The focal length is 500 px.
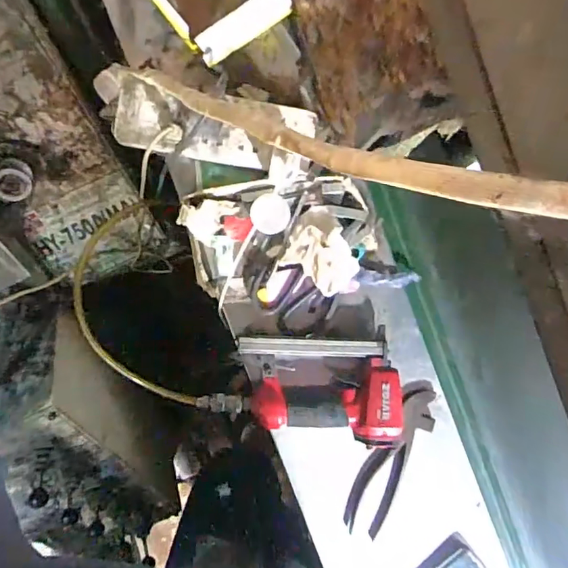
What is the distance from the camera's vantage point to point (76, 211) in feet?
2.072

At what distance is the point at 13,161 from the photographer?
56.2 centimetres

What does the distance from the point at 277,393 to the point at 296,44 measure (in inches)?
15.46

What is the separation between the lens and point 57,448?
0.576 metres

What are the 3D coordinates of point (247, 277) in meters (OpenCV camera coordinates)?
(-0.042, -0.007, 0.565)

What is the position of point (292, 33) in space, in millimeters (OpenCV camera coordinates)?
(9, -281, 556)

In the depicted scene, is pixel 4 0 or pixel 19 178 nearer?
pixel 4 0

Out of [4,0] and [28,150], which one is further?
[28,150]

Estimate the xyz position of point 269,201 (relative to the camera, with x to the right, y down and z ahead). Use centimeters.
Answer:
(-1.6, -9.0, 53.9)

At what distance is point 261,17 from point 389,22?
22.8cm

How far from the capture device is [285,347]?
0.560 m

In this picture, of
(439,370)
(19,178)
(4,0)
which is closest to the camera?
(4,0)

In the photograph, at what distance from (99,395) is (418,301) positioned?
16.90 inches

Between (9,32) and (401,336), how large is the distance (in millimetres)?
531

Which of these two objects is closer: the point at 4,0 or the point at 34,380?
the point at 4,0

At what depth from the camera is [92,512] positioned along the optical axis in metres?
0.620

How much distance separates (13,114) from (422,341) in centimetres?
52.5

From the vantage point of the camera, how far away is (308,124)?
543mm

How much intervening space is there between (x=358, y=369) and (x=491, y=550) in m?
0.275

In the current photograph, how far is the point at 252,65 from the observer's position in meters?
0.564

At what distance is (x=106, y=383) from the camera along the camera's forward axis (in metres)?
0.667

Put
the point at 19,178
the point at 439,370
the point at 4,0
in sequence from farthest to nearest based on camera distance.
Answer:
the point at 439,370
the point at 19,178
the point at 4,0

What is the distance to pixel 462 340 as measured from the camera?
611 mm
